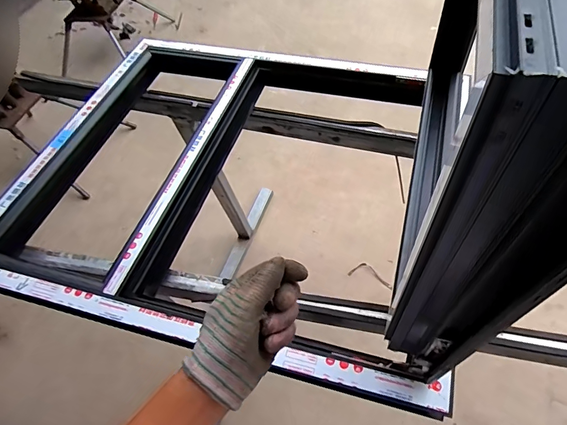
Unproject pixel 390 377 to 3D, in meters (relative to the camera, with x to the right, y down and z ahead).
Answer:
(0.151, 0.226, 0.530)

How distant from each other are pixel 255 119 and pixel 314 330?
603 mm

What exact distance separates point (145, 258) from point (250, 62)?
1.787 ft

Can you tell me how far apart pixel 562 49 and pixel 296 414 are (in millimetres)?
1431

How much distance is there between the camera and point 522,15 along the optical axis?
145mm

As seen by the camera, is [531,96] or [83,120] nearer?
[531,96]

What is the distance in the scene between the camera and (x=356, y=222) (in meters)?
1.728

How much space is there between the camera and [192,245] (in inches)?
76.15

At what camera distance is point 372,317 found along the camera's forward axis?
64.6cm

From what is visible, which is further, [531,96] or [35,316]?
[35,316]

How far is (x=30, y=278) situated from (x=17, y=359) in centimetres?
123.3

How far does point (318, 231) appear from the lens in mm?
1739

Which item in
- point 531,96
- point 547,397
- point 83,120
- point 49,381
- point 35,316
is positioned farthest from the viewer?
point 35,316

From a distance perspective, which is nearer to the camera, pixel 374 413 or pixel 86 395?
pixel 374 413

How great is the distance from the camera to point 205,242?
196.8 centimetres

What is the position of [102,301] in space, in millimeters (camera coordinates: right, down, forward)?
(-292, 142, 673)

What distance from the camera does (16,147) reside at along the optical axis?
7.943ft

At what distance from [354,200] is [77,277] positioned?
1.288 meters

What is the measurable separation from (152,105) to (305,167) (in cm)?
98.8

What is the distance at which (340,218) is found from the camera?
1755 millimetres

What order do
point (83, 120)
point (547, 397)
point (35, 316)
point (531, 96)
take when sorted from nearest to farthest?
point (531, 96) → point (83, 120) → point (547, 397) → point (35, 316)

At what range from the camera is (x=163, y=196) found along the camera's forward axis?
763 millimetres

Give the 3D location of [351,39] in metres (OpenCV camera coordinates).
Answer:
(0.443, -1.123, 2.324)
